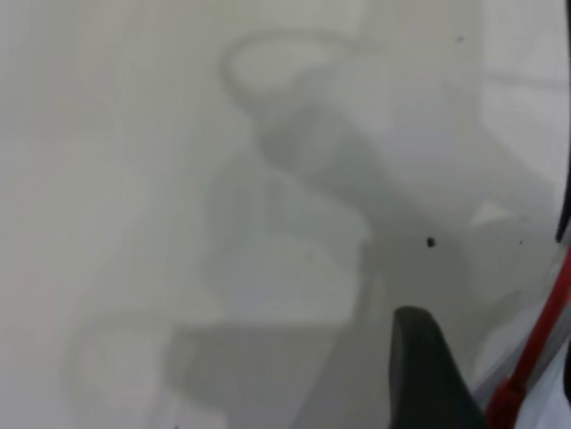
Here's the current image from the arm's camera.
pixel [392, 82] to pixel [34, 236] straight line (millimetres) ... 180
pixel [34, 236] depth (from camera) (millimetres) ... 239
pixel [107, 207] depth from viewpoint (millimetres) ... 245
farther one between pixel [35, 256] and pixel [418, 362] ... pixel [35, 256]
camera range to pixel [392, 82] (millimetres) ... 269
pixel [35, 256] / pixel [9, 223] distance (millimetres) ... 19
pixel [37, 163] observed depth (millimetres) ... 247
lens-to-pixel [9, 223] distance (millimetres) ... 240
